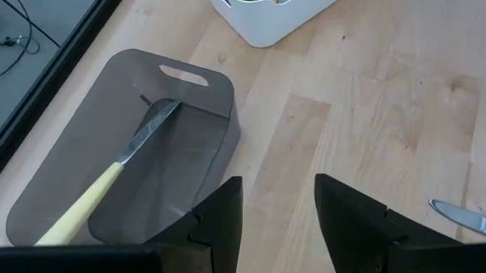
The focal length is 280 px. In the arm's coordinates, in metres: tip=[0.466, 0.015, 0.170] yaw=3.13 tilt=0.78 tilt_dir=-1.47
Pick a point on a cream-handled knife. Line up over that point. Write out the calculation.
Cream-handled knife: pixel (59, 234)
Spot straight below the gripper: (280, 229)
Offset right in the picture: about -0.172 m
Offset up in the picture: about -0.010 m
Picture right, in the arm's axes = (cos(yaw), sin(yaw)) = (cos(3.13), sin(3.13)) = (-1.000, 0.012)
Picture up, in the arm's axes = (-sin(yaw), cos(yaw)) = (-0.012, -1.000)
Move = offset right * picture right + offset up * picture up = -0.172 * (-1.000, 0.012) + (-0.010) * (-0.012, -1.000) = (0.172, 0.008) m
Target = tip + move = (0.466, 0.015) + (0.172, 0.008) = (0.638, 0.023) m
Length of the move = sqrt(0.172^2 + 0.008^2) = 0.172 m
Already lined up (within 0.02 m)? 0.172 >= 0.02, so no
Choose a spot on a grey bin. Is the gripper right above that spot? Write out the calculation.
Grey bin: pixel (172, 175)
Spot straight below the gripper: (280, 229)
Offset right in the picture: about -0.116 m
Offset up in the picture: about 0.057 m
Picture right, in the arm's axes = (cos(yaw), sin(yaw)) = (cos(3.13), sin(3.13)) = (-1.000, 0.012)
Picture up, in the arm's axes = (-sin(yaw), cos(yaw)) = (-0.012, -1.000)
Move = offset right * picture right + offset up * picture up = -0.116 * (-1.000, 0.012) + 0.057 * (-0.012, -1.000) = (0.115, -0.058) m
Target = tip + move = (0.466, 0.015) + (0.115, -0.058) = (0.581, -0.043) m
Length of the move = sqrt(0.115^2 + (-0.058)^2) = 0.129 m
Lined up (within 0.02 m)? 0.129 >= 0.02, so no
